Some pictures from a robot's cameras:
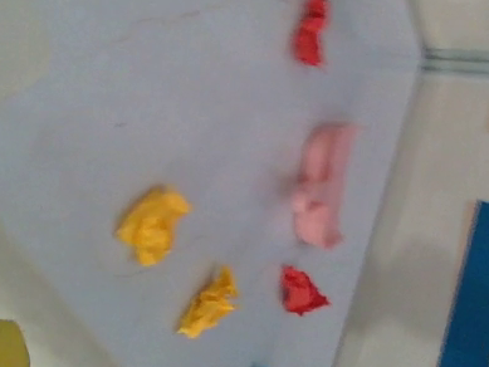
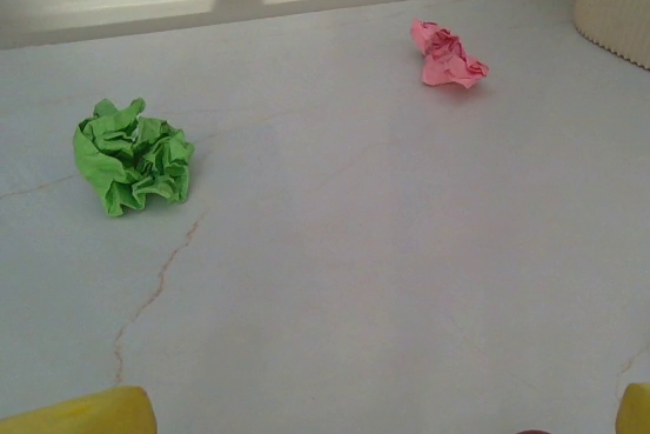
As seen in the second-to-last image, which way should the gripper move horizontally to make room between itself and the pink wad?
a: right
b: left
b
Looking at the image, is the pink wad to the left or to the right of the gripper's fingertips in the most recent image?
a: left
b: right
b
